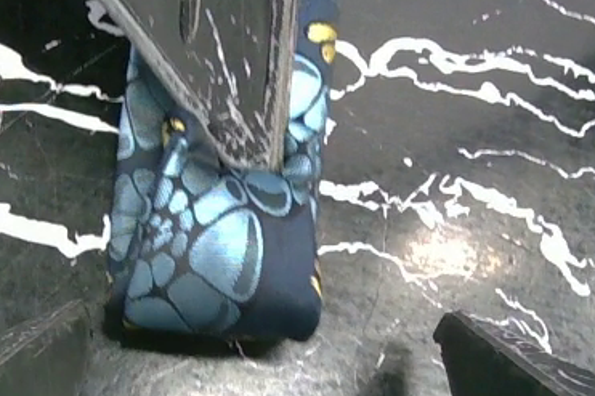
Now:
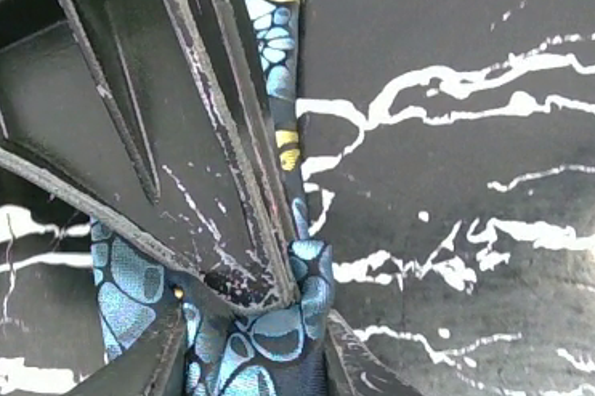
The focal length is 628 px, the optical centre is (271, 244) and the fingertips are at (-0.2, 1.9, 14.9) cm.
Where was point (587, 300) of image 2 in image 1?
[518, 255]
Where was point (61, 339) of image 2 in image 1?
[56, 194]
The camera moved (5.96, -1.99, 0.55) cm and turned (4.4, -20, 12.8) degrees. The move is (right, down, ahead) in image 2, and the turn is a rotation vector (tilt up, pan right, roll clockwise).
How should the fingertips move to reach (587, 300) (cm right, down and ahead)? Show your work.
In image 1: (518, 255)
Lens distortion: small
With the camera's turn undone = (518, 255) rotated by (-4.4, 20, -12.8) degrees = (825, 215)
Disparity in x = 825 − 587 = 238 px
Pixels from centre = 825 − 271 = 554 px
Depth = (focal length × move right − pixels from centre × move ahead) / disparity = (628 × 5.96 − 554 × 0.55) / 238 = (3742.88 − 304.7) / 238 = 3438.18 / 238 = 14.4 cm
Right of the camera = (x − centre x) × depth / focal length = (587 − 271) × 14.4 / 628 = 7.2 cm
Down from the camera = (y − centre y) × depth / focal length = (300 − 244) × 14.4 / 628 = 1.3 cm
From the fingertips = (right, down, depth) − fingertips = (7.2, 1.3, 14.4) − (-0.2, 1.9, 14.9) = (7.4, -0.6, -0.5) cm
Between the fingers? no
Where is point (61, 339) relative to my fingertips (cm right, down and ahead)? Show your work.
In image 1: (56, 194)
Lens distortion: small
With the camera's turn undone = (56, 194) rotated by (-4.4, 20, -12.8) degrees = (281, 266)
Disparity in x = 281 − 61 = 220 px
Pixels from centre = 281 − 271 = 10 px
Depth = (focal length × move right − pixels from centre × move ahead) / disparity = (628 × 5.96 − 10 × 0.55) / 220 = (3742.88 − 5.5) / 220 = 3737.38 / 220 = 17.0 cm
Right of the camera = (x − centre x) × depth / focal length = (61 − 271) × 17.0 / 628 = -5.7 cm
Down from the camera = (y − centre y) × depth / focal length = (339 − 244) × 17.0 / 628 = 2.6 cm
From the fingertips = (right, down, depth) − fingertips = (-5.7, 2.6, 17.0) − (-0.2, 1.9, 14.9) = (-5.5, 0.7, 2.1) cm
Between the fingers? no
